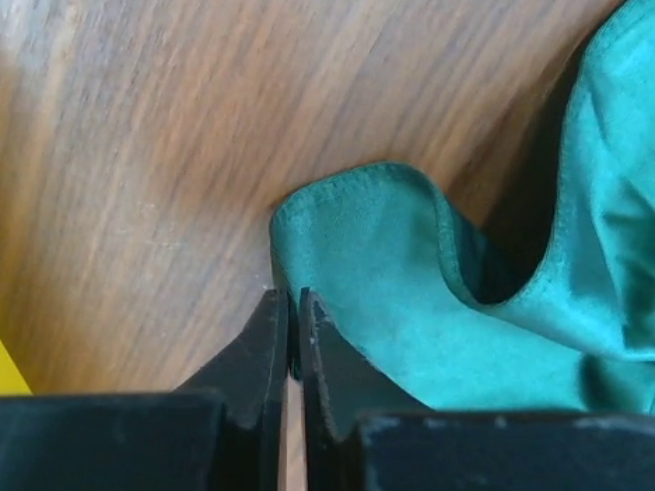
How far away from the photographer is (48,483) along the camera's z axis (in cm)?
3.0

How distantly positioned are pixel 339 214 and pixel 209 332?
0.208 feet

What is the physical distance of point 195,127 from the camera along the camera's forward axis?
0.16m

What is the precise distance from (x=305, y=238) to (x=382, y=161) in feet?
0.12

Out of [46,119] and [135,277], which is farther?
[135,277]

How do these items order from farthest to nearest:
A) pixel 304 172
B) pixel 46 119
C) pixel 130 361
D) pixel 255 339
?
pixel 130 361 > pixel 304 172 > pixel 46 119 > pixel 255 339

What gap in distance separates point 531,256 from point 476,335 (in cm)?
3.7

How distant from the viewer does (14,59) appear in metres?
0.14

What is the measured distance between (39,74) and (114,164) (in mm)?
31

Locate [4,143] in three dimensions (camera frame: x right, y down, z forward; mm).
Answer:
(-91, -29, 150)

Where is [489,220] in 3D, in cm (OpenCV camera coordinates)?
(5.7, -0.9, 19.7)

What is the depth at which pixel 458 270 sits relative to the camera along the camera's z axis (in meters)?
0.16

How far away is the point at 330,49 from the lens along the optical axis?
15.7cm

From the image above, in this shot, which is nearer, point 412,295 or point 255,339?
point 255,339

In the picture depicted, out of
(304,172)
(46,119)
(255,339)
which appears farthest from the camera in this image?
(304,172)

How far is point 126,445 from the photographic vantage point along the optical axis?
1.25 inches

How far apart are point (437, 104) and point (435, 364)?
105mm

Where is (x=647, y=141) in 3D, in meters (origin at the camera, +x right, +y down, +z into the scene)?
(0.108, -0.035, 0.189)

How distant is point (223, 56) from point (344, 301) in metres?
0.09

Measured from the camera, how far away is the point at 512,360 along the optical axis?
0.23m

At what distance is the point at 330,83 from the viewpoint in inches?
6.37

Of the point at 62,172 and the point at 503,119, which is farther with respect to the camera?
the point at 503,119

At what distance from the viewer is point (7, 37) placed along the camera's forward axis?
138 millimetres
